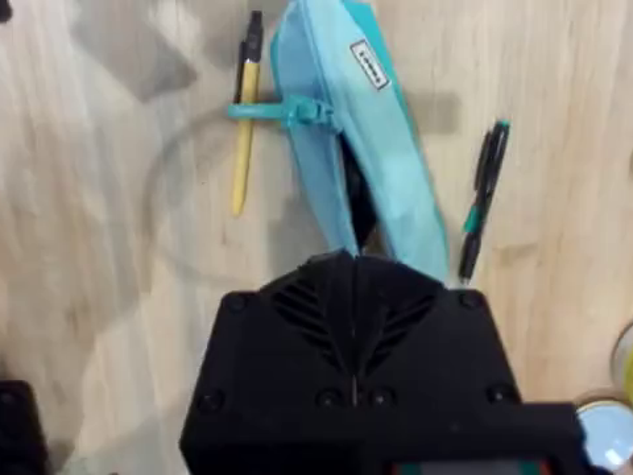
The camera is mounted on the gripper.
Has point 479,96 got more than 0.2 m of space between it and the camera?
yes
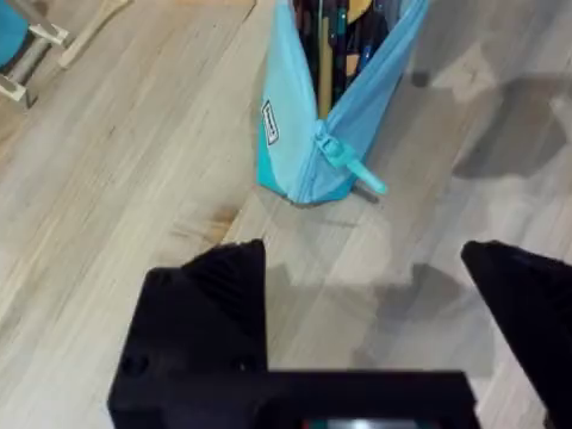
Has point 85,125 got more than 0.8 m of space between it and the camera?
no
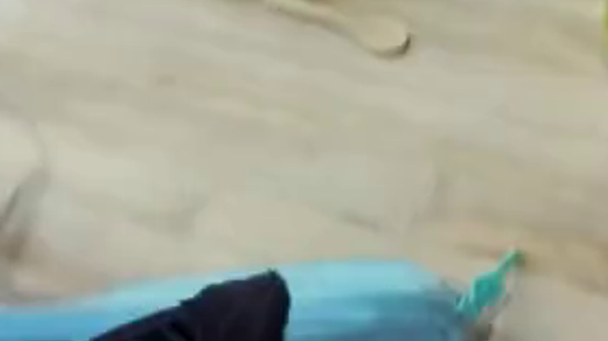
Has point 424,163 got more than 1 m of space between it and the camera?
no
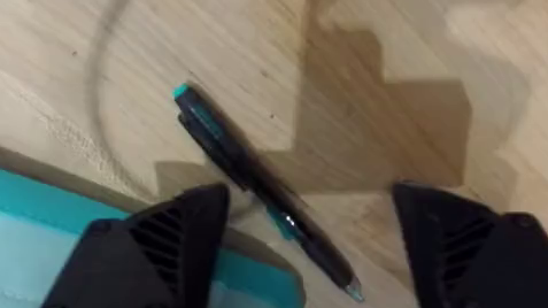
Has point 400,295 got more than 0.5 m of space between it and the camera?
no
